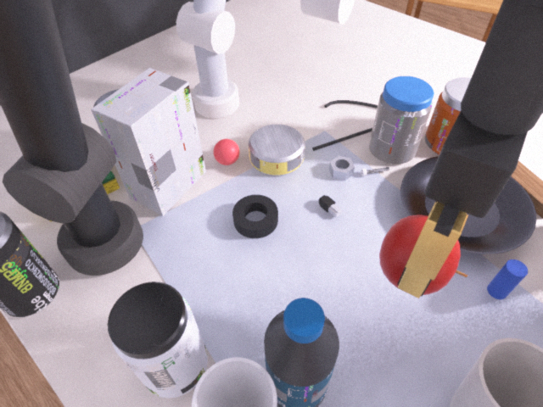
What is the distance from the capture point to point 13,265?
408 mm

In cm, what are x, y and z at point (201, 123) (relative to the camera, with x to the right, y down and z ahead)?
(-11.9, -13.7, 68.8)

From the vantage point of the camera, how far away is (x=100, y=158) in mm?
424

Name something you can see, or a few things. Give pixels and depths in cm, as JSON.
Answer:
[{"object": "nut", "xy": [342, 164], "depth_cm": 60.7}, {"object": "can", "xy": [277, 149], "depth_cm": 58.9}, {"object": "jar", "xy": [158, 338], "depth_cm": 32.2}, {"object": "cylinder", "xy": [507, 279], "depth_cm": 44.0}]

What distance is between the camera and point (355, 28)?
890 millimetres

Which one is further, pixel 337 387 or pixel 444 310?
pixel 444 310

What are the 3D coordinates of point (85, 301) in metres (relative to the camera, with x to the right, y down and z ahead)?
(-0.221, 0.116, 0.478)

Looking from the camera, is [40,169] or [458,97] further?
[458,97]

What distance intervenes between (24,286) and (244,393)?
26.0cm

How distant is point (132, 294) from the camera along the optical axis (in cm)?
34.7

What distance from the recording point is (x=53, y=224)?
553mm

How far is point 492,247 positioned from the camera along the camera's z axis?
49.7cm

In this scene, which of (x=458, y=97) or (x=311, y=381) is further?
(x=458, y=97)

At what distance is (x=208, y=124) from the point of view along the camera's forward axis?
686 mm

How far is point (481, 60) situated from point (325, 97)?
0.524 metres

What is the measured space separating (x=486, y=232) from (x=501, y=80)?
36.9cm

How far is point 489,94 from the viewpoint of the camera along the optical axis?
0.717ft

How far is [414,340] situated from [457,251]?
147 millimetres
